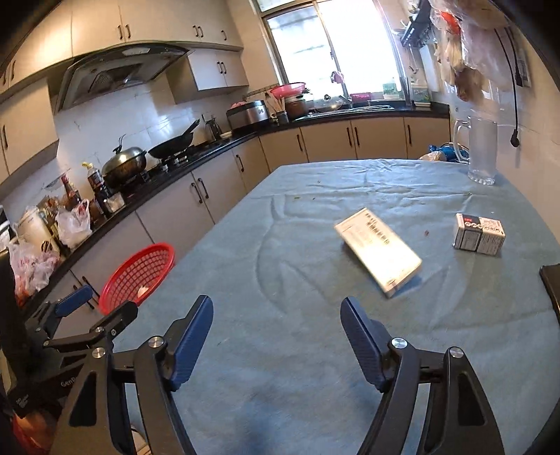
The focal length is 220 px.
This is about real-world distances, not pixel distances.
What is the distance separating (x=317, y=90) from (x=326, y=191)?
69.78 inches

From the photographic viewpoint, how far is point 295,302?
228 mm

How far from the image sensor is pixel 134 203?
76.4 centimetres

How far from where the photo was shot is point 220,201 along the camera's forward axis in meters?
1.253

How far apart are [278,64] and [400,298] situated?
2238 millimetres

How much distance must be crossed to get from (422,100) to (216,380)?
197.6 centimetres

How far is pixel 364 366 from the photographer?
7.3 centimetres

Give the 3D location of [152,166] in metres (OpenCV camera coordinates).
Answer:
(-0.889, -0.545, 1.296)

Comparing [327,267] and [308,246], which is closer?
[327,267]

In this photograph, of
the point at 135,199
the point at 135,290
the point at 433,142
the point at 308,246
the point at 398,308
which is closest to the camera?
the point at 398,308

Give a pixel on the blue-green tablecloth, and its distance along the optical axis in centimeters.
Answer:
(296, 272), 26.4 centimeters

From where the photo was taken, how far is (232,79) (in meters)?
1.535

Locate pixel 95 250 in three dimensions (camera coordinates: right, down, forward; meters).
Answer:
(-0.701, 0.036, 0.615)

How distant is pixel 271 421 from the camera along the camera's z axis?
125 mm

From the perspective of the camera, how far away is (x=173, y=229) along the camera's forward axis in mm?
968

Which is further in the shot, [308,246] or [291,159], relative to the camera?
[291,159]

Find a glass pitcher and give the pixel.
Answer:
(483, 154)

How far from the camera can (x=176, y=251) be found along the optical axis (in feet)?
3.255

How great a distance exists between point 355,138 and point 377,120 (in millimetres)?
212

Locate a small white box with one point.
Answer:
[478,234]

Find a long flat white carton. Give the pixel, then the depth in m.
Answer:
(380,252), 0.216 m
